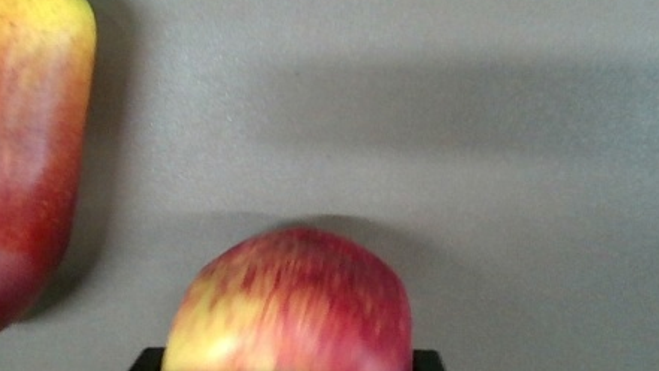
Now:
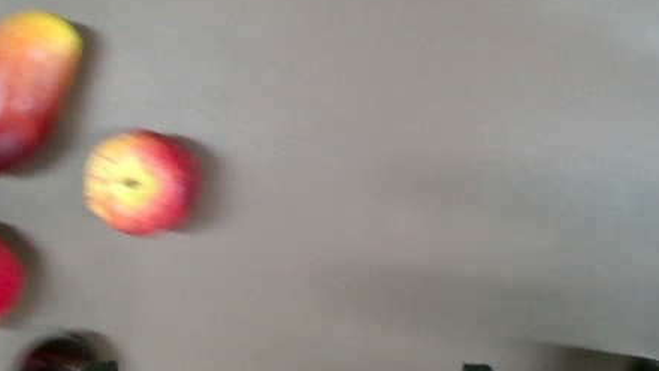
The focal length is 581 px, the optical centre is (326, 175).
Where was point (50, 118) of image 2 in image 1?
[57, 211]
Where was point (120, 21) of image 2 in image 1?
out of view
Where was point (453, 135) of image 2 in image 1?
out of view
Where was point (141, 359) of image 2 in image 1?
out of view
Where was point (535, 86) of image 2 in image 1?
out of view
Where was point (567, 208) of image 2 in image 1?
out of view
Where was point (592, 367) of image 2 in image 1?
out of view
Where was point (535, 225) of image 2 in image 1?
out of view
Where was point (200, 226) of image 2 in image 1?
out of view
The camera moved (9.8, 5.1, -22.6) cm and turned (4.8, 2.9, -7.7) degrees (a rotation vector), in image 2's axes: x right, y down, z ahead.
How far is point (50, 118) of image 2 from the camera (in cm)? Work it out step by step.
In image 1: (57, 211)
Lens distortion: small
Without the rotation = (57, 211) rotated by (-4.8, -2.9, 7.7) degrees = (13, 222)
Shift in y = 222 − 118 = 104 px
Pixels from centre = 222 − 175 = 47 px
Depth = (focal length × move down − pixels from centre × move ahead) / shift = (581 × 5.1 − 47 × (-22.6)) / 104 = (2963.1 − (-1062.2)) / 104 = 4025.3 / 104 = 38.7 cm
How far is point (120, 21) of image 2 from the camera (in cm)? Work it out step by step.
In image 1: out of view, so can't triangulate
Estimated depth ≈ 41.9 cm
